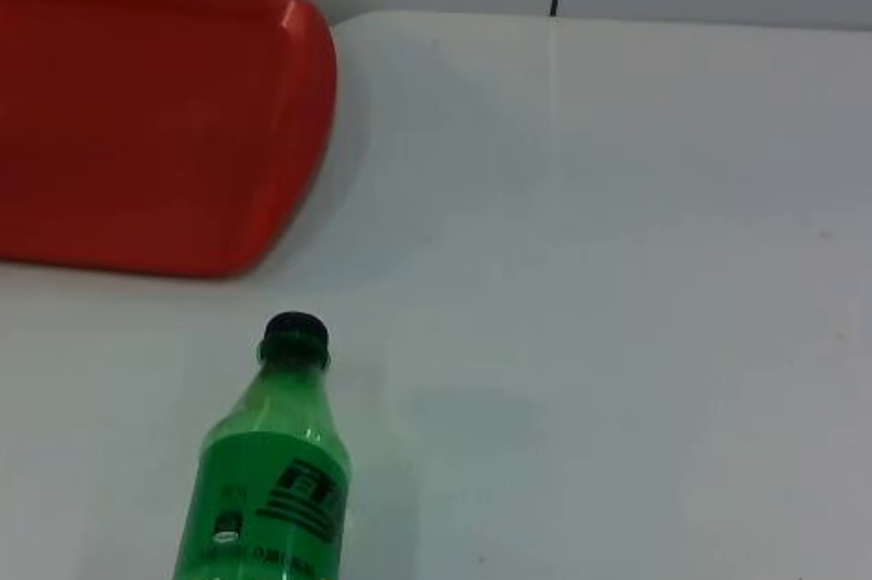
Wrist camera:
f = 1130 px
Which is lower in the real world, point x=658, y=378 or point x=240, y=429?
point x=658, y=378
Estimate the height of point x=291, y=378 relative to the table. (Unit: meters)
about 0.037m
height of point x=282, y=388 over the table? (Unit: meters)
about 0.039m
